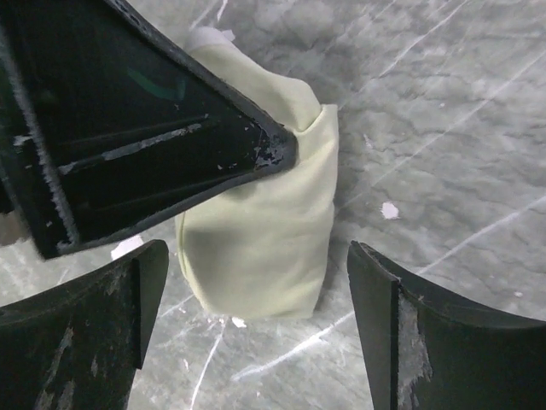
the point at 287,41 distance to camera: 16.6 centimeters
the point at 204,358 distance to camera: 20.2 centimeters
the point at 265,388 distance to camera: 18.7 centimeters
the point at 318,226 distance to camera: 14.9 centimeters
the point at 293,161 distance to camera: 13.6 centimeters
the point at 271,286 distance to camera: 15.6 centimeters
